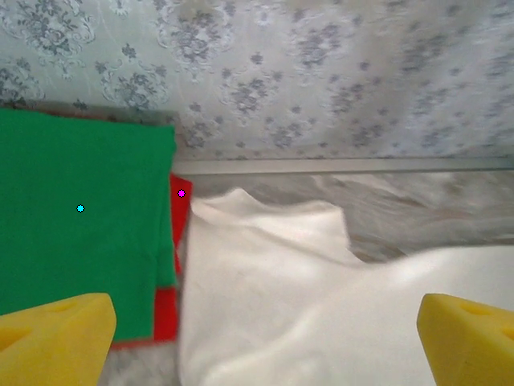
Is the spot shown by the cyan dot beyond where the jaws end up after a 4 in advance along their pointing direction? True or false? True.
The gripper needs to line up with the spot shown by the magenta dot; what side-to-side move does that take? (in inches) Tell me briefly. From here, 3.8 in to the left.
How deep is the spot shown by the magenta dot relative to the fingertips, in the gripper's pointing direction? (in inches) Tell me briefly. Roughly 10.1 in.
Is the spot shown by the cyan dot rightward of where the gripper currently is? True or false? False.
